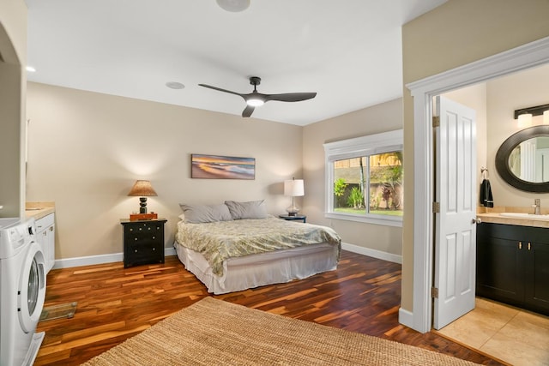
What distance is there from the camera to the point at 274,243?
3428 mm

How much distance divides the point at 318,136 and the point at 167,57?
3.69m

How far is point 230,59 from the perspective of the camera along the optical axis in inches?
123

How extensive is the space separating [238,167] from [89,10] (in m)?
3.50

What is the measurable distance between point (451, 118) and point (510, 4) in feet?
2.88

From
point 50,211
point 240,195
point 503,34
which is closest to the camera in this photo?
point 503,34

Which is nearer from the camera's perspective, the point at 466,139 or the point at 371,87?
the point at 466,139

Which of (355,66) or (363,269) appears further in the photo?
(363,269)

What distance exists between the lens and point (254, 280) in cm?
335

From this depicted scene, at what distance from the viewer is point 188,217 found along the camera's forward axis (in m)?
4.48

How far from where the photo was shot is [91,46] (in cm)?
287

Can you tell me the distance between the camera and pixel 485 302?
2.95 m

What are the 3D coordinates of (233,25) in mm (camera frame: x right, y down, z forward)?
(-374, -1449, 2475)

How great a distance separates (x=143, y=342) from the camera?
214cm

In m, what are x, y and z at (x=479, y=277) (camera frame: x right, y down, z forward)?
(2.32, 1.06, 3.04)

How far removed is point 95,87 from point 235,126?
2.40 metres

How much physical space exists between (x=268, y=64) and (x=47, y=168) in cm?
353

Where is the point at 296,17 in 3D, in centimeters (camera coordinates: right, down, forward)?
(19, -146, 237)

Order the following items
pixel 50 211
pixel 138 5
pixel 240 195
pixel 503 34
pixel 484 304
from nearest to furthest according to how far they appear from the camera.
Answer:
pixel 503 34, pixel 138 5, pixel 484 304, pixel 50 211, pixel 240 195

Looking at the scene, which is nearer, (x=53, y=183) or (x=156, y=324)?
(x=156, y=324)

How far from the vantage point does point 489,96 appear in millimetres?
3412

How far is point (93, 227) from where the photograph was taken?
4.21 meters

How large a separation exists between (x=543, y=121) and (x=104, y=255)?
20.0ft
